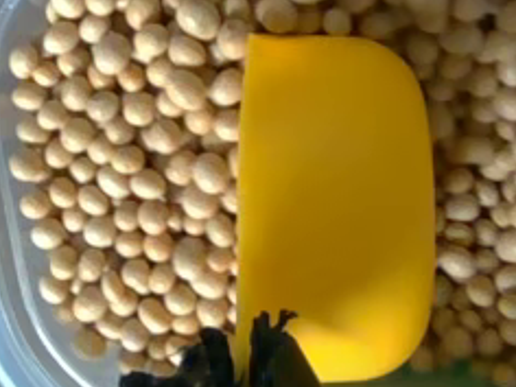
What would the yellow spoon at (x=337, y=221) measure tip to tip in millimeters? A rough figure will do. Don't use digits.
fifty-six millimetres

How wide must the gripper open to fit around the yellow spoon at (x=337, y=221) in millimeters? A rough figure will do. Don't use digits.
thirty-two millimetres

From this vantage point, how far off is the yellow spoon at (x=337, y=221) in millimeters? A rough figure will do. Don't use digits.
one hundred thirteen millimetres

